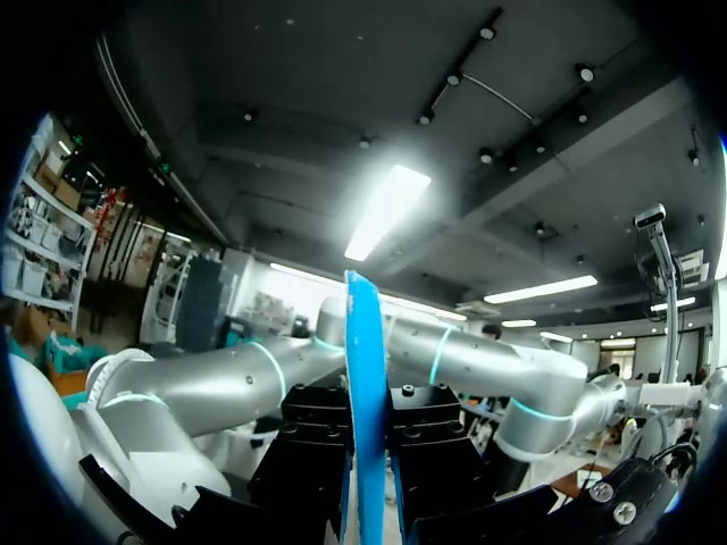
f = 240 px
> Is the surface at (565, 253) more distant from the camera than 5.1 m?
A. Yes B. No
B. No
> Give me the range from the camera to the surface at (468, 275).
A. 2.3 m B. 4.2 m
B. 4.2 m
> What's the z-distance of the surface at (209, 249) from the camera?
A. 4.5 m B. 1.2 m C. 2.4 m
A. 4.5 m
